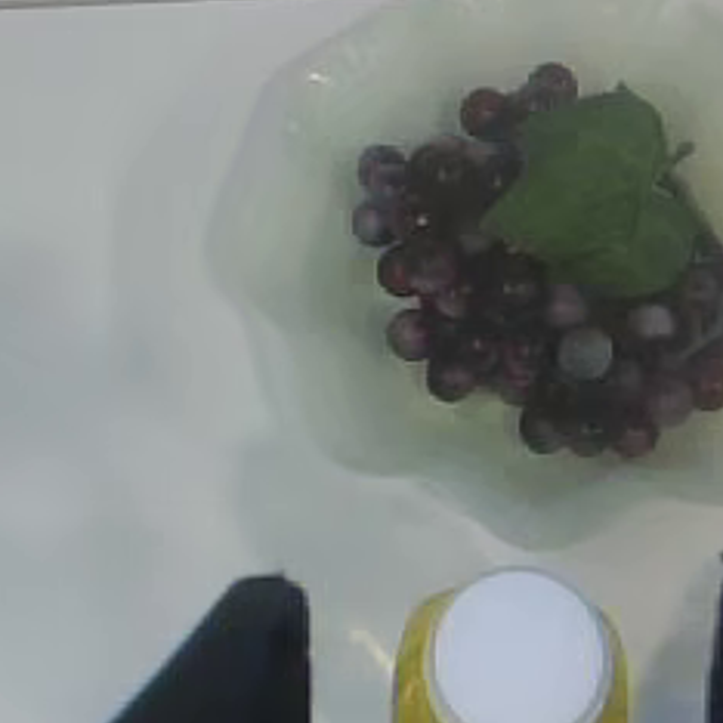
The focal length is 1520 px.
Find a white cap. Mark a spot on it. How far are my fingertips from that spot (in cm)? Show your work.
Where the fingertips would meet: pixel (507, 686), depth ≈ 12.0 cm
White cap: pixel (523, 659), depth ≈ 32.6 cm
Ahead = object depth - fingertip depth = 32.6 - 12.0 = 20.6 cm
Right of the fingertips ≈ 0.7 cm
Down from the fingertips ≈ 4.8 cm
Straight-line distance = √(ahead² + right² + down²) = √(20.6² + 0.7² + 4.8²) = 21.2 cm
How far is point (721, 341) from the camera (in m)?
0.536
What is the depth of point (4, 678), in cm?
52.3
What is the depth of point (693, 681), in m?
0.524
